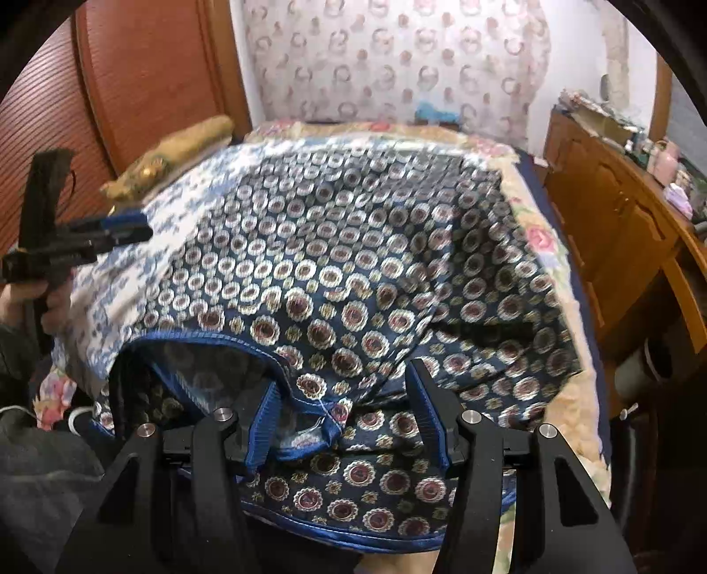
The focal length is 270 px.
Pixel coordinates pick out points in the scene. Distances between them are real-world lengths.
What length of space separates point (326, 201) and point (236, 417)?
20.6 centimetres

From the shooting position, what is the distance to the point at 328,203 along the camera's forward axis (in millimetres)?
237

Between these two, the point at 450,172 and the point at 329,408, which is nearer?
the point at 329,408

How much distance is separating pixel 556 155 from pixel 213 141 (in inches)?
78.04

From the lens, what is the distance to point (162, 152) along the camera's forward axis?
36.5 cm

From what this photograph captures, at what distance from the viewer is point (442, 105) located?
1500 mm

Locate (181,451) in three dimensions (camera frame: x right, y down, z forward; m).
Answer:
(-0.049, 0.048, 0.061)

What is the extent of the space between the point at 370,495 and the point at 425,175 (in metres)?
0.256

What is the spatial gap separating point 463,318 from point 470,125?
2002mm

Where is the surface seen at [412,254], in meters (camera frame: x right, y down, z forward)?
(0.048, -0.028, 0.193)

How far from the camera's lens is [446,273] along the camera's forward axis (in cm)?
17.6

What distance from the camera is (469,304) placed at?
0.511 feet

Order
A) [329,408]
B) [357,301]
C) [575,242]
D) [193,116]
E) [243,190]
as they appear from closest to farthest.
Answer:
[329,408] → [357,301] → [243,190] → [193,116] → [575,242]

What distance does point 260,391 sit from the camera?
91mm

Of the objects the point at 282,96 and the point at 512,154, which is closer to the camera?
the point at 512,154

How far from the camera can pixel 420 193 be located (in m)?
0.215

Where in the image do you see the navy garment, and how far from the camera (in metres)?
(354, 273), 0.182 metres

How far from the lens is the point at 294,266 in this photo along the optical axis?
0.193 m
